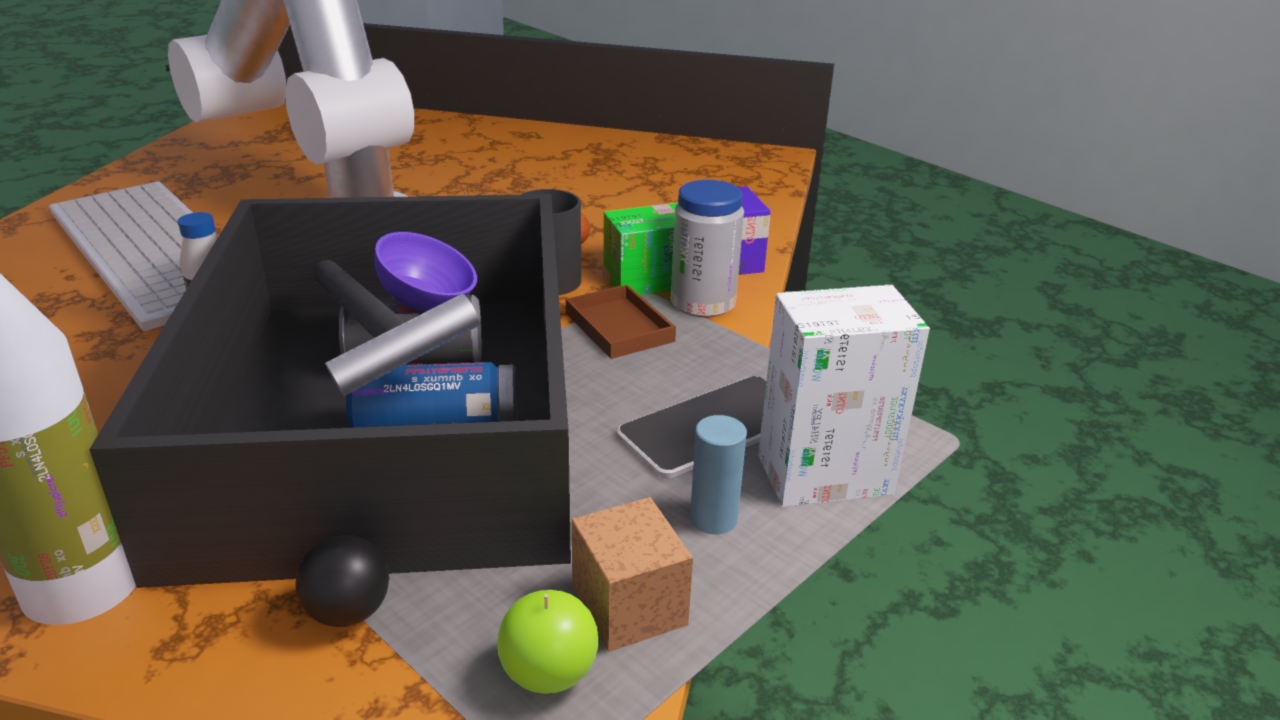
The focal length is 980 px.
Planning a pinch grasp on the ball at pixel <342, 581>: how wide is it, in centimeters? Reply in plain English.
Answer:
That'd be about 5.7 cm.
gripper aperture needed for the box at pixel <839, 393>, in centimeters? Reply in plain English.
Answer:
That'd be about 11.1 cm.
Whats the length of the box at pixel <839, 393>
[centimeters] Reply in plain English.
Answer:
It measures roughly 16.8 cm.
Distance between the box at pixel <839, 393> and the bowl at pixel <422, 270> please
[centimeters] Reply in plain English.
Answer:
Close to 40.8 cm.
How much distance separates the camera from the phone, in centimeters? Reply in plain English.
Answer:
84.7 cm or so.
